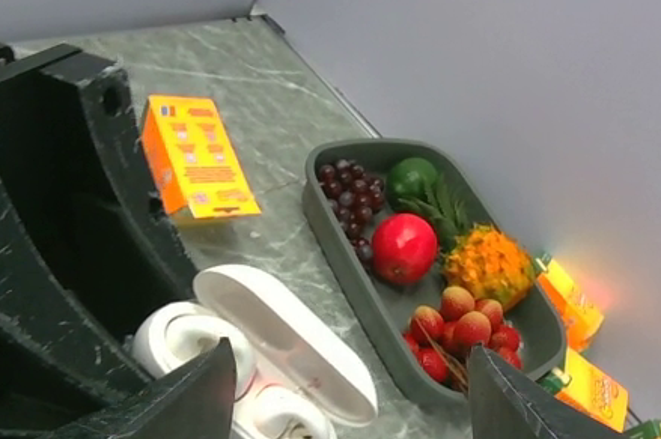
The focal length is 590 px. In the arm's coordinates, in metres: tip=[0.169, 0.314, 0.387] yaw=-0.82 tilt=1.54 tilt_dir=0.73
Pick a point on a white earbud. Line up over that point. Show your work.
White earbud: pixel (286, 415)
Where the gripper would land: (313, 402)
Gap right in the picture ≈ -0.006 m
Gap up in the picture ≈ -0.005 m
Picture right, in the arm's axes = (cos(yaw), sin(yaw)) = (cos(-0.82), sin(-0.82)) = (0.682, -0.731)
Picture up, in the arm's axes = (-sin(yaw), cos(yaw)) = (0.731, 0.682)
Move = gap right × picture right + gap up × picture up = -0.006 × (0.682, -0.731) + (-0.005) × (0.731, 0.682) = (-0.008, 0.001) m
New position = tip + move = (0.169, 0.314) + (-0.008, 0.001) = (0.161, 0.315) m
Distance to move = √((-0.008)² + 0.001²) = 0.008 m
Already lined up (within 0.02 m)? 0.008 < 0.02, so yes
